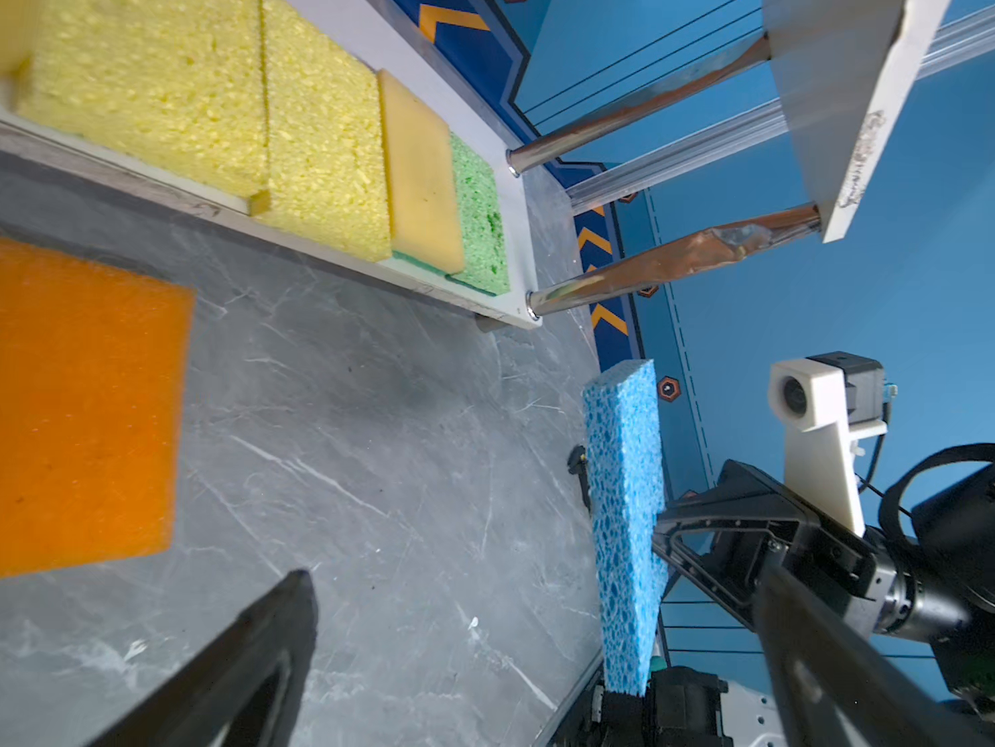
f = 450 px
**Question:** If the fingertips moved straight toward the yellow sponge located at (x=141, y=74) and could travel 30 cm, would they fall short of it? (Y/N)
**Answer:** N

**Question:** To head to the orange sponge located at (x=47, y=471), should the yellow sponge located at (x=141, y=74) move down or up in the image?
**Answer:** down

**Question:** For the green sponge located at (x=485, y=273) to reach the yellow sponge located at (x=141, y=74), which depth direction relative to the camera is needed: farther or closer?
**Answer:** closer

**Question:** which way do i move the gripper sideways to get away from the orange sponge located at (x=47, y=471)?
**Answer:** right

